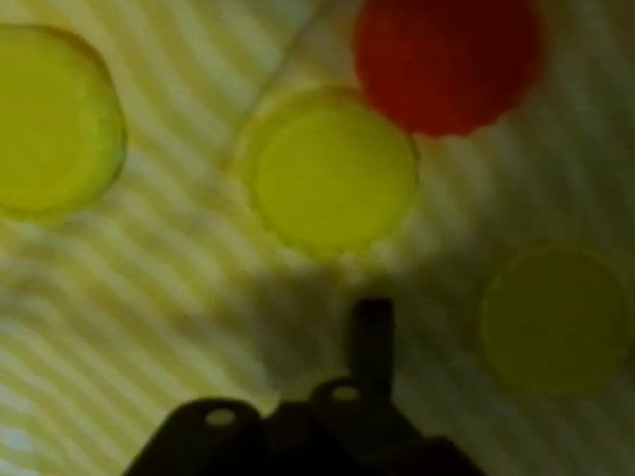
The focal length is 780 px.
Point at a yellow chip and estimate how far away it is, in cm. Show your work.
Position in the image: (30, 130)
Opposite edges: (0, 26), (54, 215)
Size in pixels = √((54 − 0)² + (215 − 26)²) = 197 px
Physical size ≈ 3.2 cm
Distance from the camera = focal length × physical size / size in pixels = 780 × 3.2 / 197 = 12.7 cm
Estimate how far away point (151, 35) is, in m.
0.13
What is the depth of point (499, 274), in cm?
15.0
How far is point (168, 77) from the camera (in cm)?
13.3
